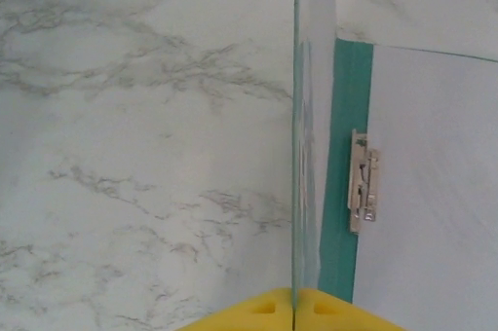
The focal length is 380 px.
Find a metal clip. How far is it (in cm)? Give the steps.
Location: (363, 181)
Endpoints: (360, 226), (366, 133)
Apparent size = √((366 - 360)² + (226 - 133)²) = 93 px
True size ≈ 9.0 cm
Depth = focal length · true size / apparent size = 380 · 9.0 / 93 = 36.8 cm
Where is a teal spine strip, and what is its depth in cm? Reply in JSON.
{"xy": [347, 105], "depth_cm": 37.5}
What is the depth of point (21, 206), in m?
0.337
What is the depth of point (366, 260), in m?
0.335
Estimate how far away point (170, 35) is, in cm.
38.9
